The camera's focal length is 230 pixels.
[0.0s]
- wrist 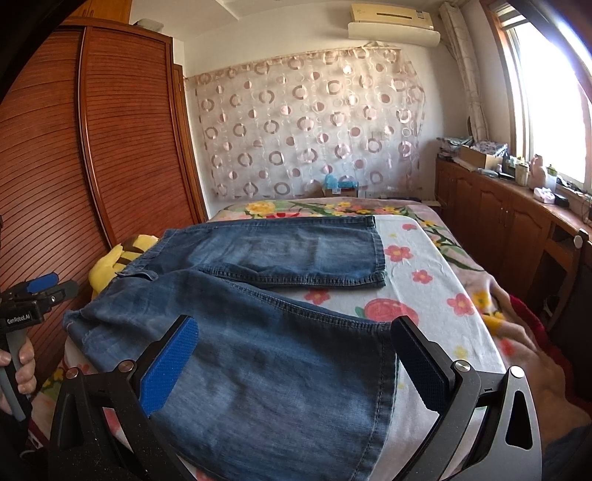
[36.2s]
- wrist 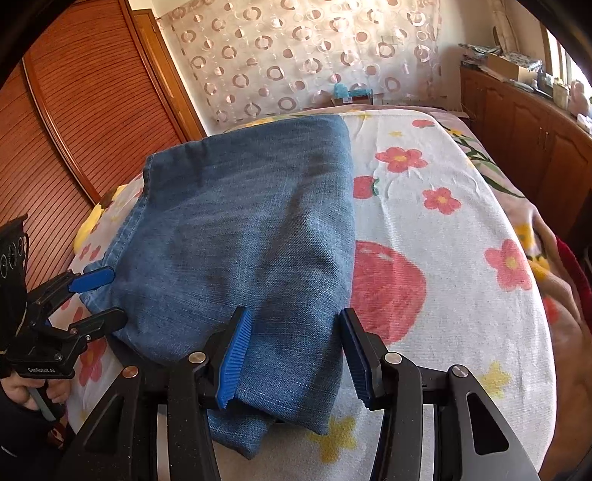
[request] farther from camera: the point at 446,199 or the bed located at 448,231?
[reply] point at 446,199
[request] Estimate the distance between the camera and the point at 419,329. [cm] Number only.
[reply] 12
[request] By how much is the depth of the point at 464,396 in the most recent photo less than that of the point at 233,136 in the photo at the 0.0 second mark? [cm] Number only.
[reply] 189
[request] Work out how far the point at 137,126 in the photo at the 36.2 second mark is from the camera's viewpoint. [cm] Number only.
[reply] 92
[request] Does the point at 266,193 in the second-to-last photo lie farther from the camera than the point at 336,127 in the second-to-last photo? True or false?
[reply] true
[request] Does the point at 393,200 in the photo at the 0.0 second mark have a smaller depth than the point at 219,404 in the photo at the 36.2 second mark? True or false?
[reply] false
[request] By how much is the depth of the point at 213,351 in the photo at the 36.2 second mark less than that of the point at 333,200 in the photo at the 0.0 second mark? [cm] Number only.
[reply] 125
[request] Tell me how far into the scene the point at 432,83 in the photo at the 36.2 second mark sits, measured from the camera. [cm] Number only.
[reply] 136
